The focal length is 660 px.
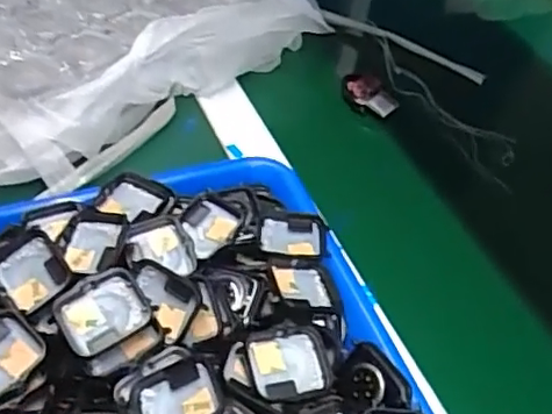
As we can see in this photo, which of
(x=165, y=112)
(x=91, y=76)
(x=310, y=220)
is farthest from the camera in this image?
(x=165, y=112)

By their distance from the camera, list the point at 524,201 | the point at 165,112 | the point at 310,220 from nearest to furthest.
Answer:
the point at 310,220 → the point at 165,112 → the point at 524,201

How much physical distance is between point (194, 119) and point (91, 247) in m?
0.192

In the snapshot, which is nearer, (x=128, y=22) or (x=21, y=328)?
(x=21, y=328)

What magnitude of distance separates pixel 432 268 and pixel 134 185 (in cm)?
26.4

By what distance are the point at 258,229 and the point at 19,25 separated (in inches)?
10.08

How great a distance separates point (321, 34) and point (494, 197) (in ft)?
0.723

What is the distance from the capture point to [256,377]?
0.339m

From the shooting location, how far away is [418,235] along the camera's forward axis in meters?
0.563

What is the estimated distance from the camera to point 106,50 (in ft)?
1.582

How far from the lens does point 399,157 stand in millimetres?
566

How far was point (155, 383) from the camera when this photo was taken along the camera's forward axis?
1.074ft

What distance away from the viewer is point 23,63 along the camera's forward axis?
0.470 metres

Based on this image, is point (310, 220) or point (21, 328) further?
point (310, 220)

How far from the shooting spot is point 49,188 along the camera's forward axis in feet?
1.475

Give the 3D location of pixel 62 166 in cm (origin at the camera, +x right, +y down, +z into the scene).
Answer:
(-14.7, -2.8, 45.1)

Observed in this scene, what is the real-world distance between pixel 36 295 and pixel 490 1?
69.9cm

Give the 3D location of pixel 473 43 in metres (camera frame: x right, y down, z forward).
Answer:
(0.268, -0.222, 0.901)

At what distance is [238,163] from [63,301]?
0.560 feet

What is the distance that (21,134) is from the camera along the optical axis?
0.433m

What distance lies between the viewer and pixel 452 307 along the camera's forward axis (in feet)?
1.747

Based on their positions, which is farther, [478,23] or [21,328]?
[478,23]

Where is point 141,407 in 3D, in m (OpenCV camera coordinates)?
(-0.066, 0.098, 0.323)
